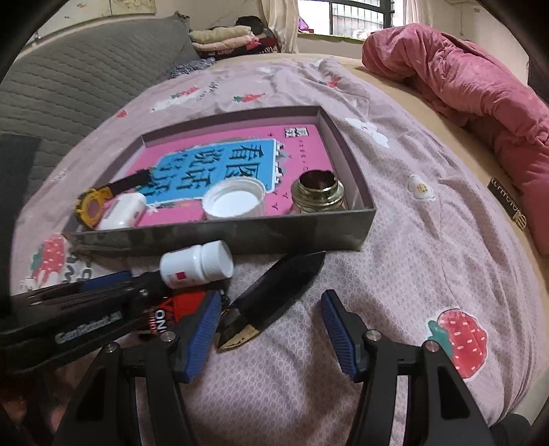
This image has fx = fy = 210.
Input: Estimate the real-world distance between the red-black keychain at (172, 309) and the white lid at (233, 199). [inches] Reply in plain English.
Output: ~3.8 inches
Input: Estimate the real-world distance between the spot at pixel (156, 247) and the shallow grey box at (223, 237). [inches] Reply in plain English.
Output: ~2.4 inches
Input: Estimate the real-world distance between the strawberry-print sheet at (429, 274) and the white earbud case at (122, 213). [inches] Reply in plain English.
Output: ~10.6 inches
